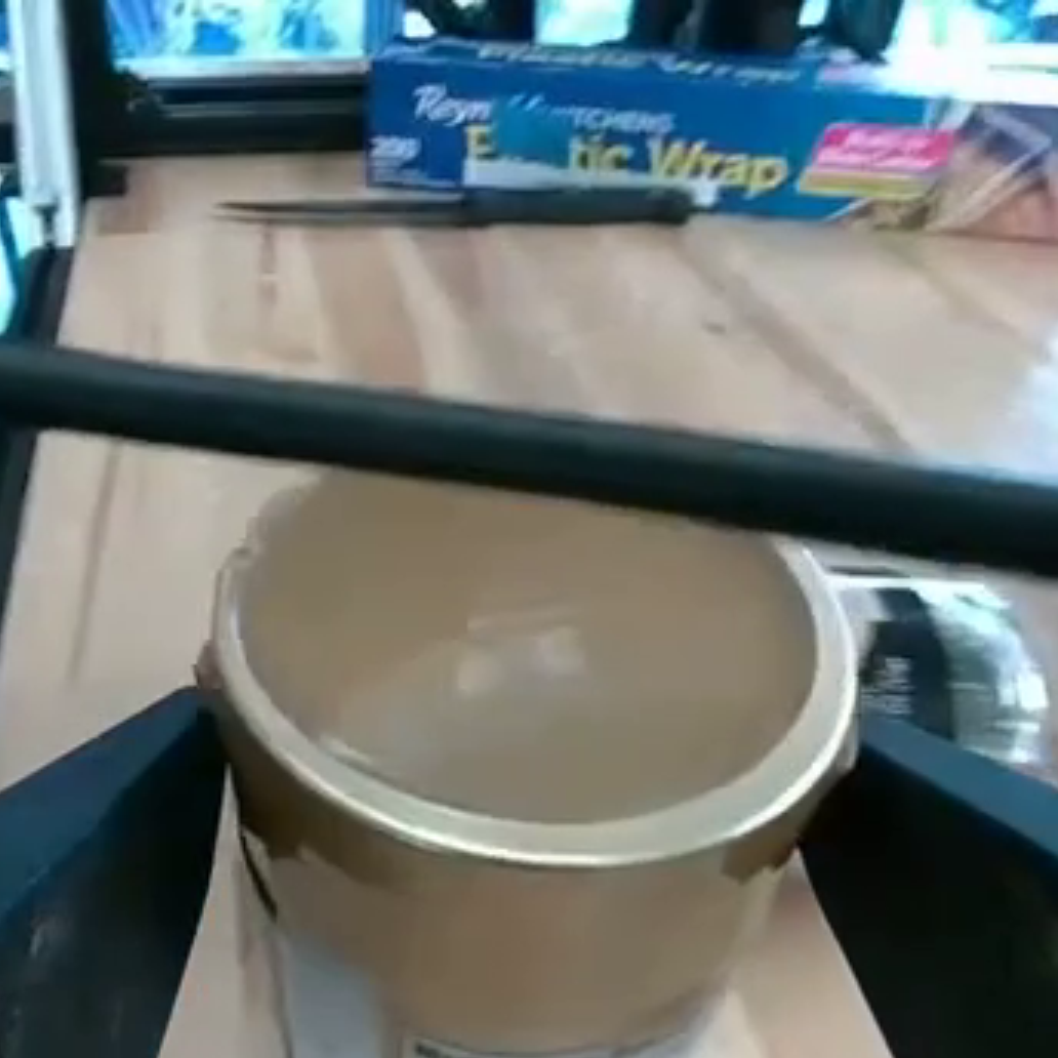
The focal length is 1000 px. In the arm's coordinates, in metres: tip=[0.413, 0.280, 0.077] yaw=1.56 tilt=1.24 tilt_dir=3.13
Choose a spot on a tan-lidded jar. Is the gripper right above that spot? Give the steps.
Tan-lidded jar: at (533, 678)
Where the gripper would land: (507, 728)
Offset right in the image ≈ 0.002 m
Offset up in the image ≈ 0.000 m
Image right, in the arm's axes = (cos(yaw), sin(yaw)) = (cos(1.56), sin(1.56)) = (0.011, 1.000)
Image up, in the arm's axes = (-sin(yaw), cos(yaw)) = (-1.000, 0.011)
Move = offset right × image right + offset up × image up = 0.002 × (0.011, 1.000) + 0.000 × (-1.000, 0.011) = (0.000, 0.002) m
Goal = tip + move = (0.413, 0.280) + (0.000, 0.002) = (0.413, 0.282) m
Length of the move = √(0.000² + 0.002²) = 0.002 m
Lined up (within 0.02 m)? 0.002 < 0.02, so yes
